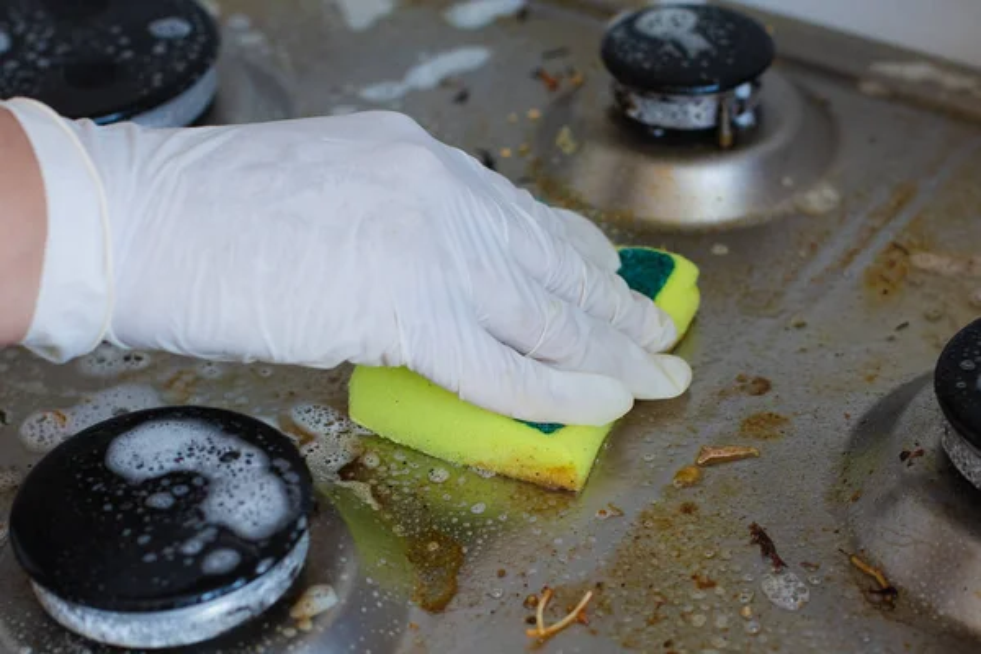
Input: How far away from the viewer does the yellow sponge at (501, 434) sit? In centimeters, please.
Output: 49.6 cm
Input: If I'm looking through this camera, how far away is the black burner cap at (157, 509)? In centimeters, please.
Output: 45.0 cm
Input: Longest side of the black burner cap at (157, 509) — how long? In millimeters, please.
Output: 73 mm
